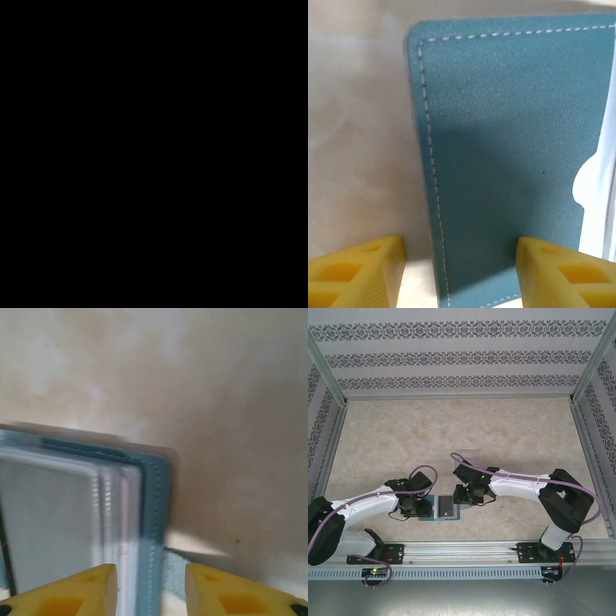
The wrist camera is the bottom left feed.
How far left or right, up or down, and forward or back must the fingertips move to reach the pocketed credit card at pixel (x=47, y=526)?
4.3 centimetres left, 0.3 centimetres up and 2.4 centimetres forward from the fingertips.
